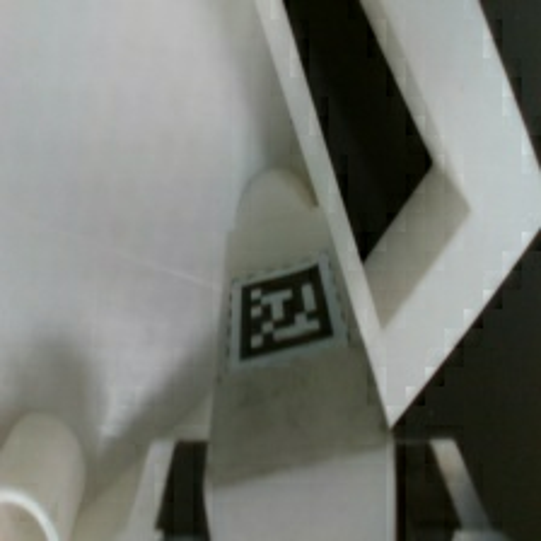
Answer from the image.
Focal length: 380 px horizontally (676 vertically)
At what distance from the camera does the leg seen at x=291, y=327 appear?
Approximately 8.1cm
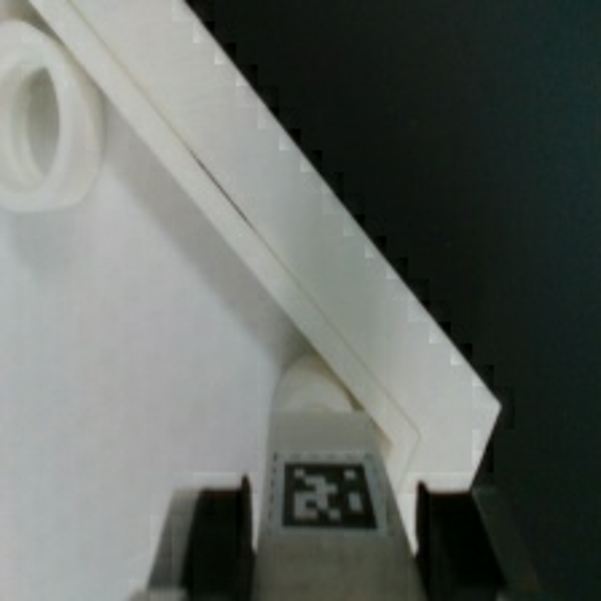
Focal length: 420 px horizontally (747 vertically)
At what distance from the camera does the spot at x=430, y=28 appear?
Approximately 16.3cm
